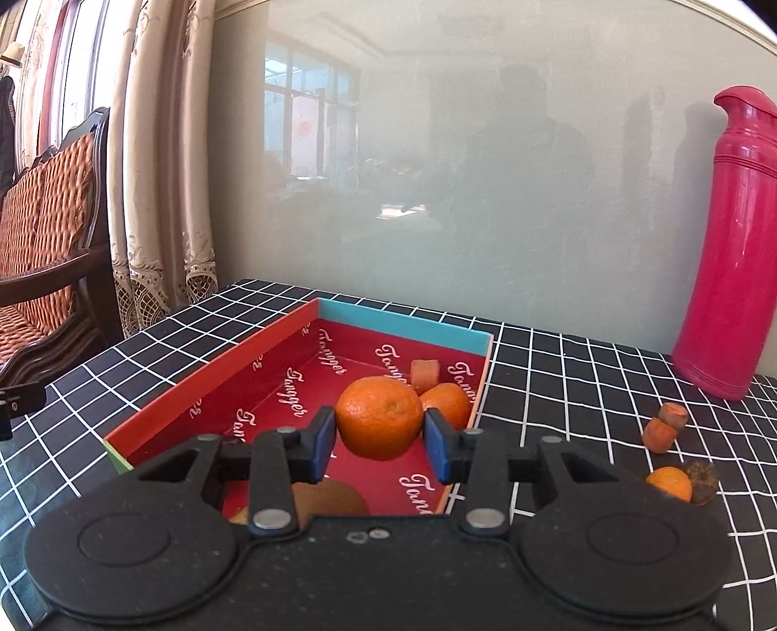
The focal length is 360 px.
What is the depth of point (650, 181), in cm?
33.9
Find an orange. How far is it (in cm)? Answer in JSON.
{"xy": [446, 397], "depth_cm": 23.6}
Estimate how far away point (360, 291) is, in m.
0.56
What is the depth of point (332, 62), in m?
0.44
